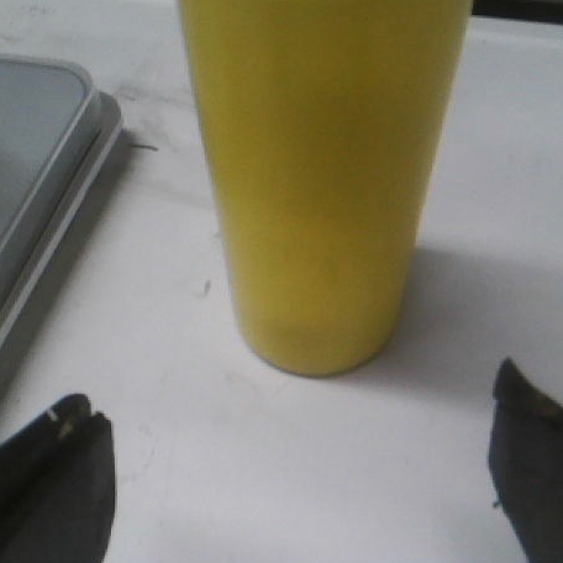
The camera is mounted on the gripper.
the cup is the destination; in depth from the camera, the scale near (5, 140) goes closer
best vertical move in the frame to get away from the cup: down
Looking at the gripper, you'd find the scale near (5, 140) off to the left in this shot.
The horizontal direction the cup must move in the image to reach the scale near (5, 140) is left.
